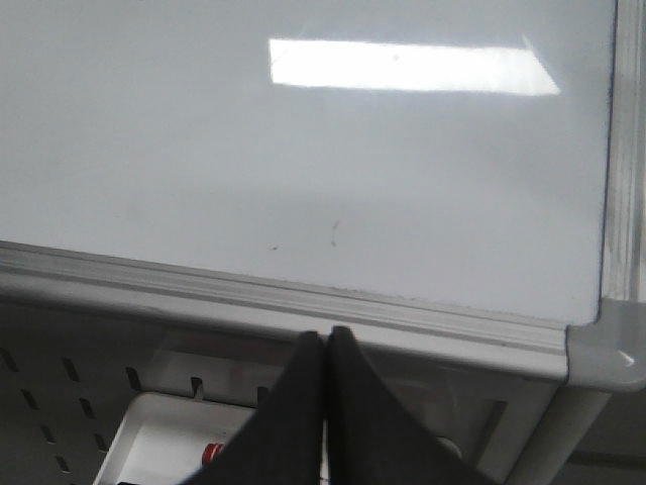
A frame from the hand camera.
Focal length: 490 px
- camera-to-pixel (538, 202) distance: 19.0 centimeters
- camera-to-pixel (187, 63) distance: 20.4 centimeters
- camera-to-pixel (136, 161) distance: 20.0 centimeters
